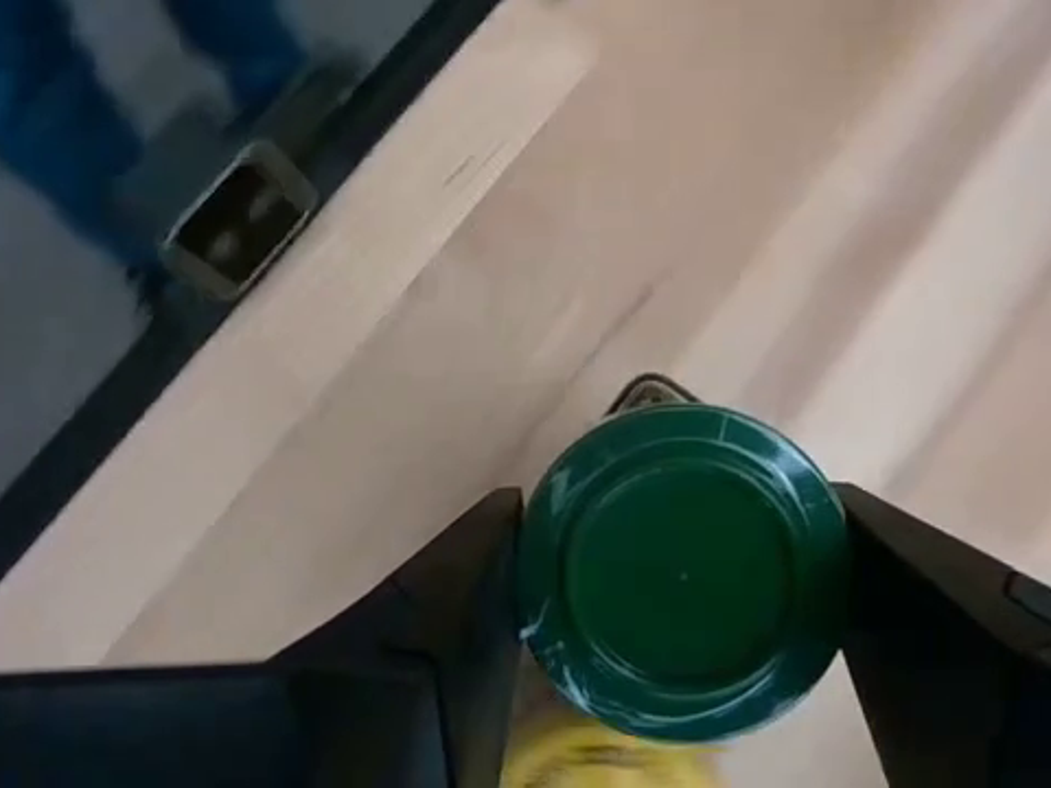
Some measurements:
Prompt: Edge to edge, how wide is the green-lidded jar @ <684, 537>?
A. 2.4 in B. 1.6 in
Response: B.

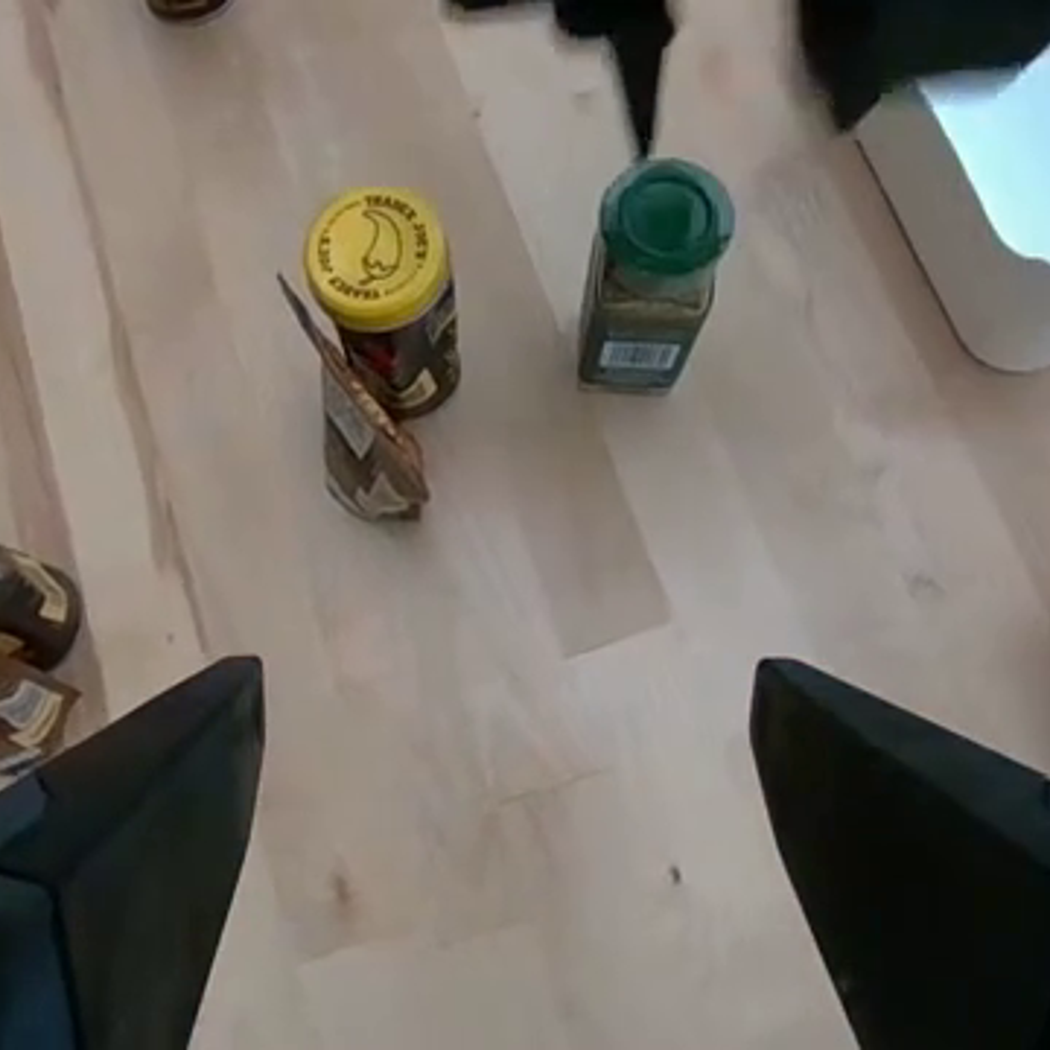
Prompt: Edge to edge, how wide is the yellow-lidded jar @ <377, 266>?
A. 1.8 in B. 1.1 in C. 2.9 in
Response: A.

